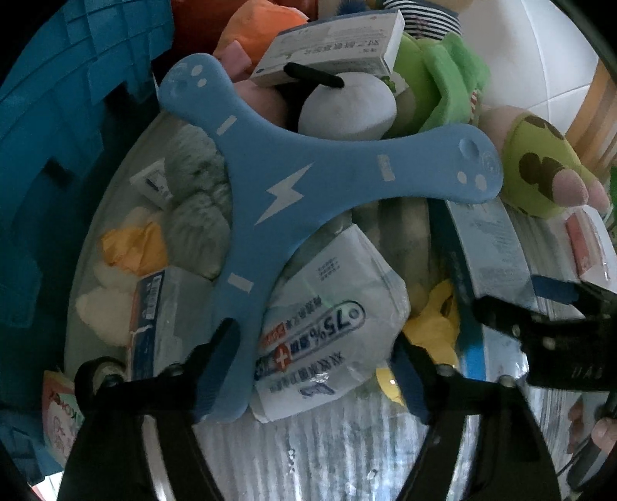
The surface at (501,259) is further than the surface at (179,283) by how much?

0.028 m

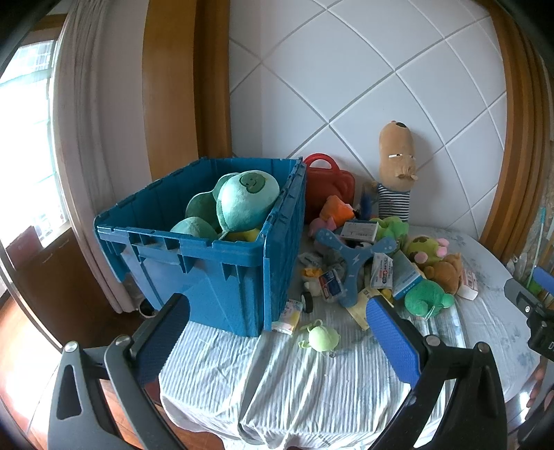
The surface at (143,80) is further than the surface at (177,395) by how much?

0.339 m

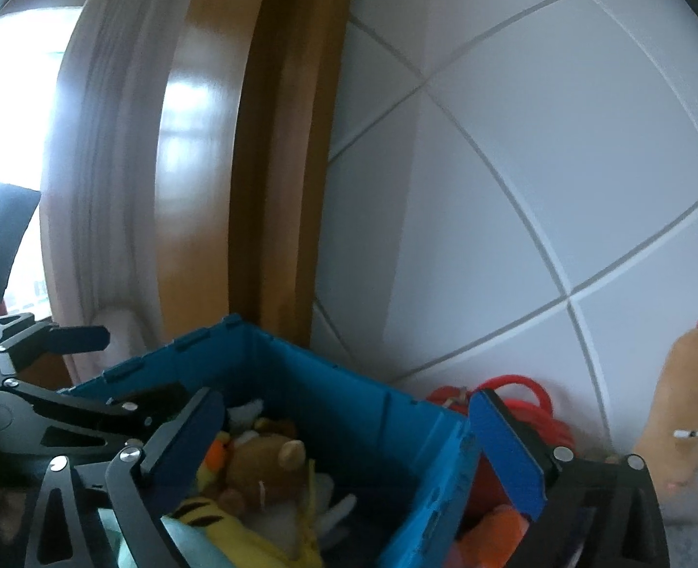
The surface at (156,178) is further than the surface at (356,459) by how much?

0.158 m

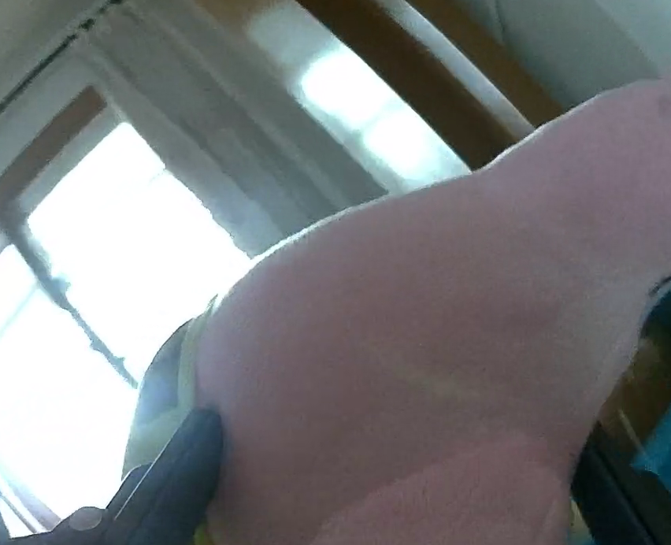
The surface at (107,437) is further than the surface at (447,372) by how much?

1.451 m

